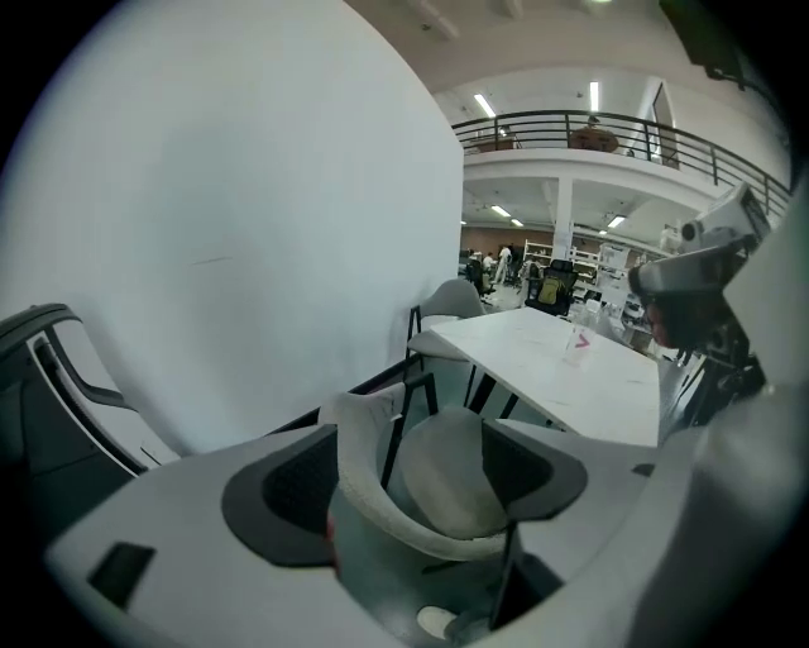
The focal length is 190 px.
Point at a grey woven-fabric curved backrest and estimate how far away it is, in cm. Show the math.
Pixel: (456, 298)
Endpoints: (426, 298), (479, 298)
Span in the image = 479 - 426 = 53 px
Actual span ≈ 38.4 cm
Depth = focal length * actual span / span in the image = 190 * 38.4 / 53 = 137.7 cm
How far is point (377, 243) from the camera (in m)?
1.090
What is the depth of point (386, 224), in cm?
109.5
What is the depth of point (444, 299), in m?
1.383
